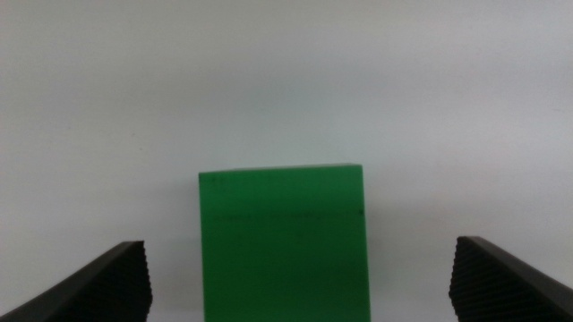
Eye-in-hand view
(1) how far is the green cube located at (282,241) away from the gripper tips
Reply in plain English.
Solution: Close to 0.012 metres.
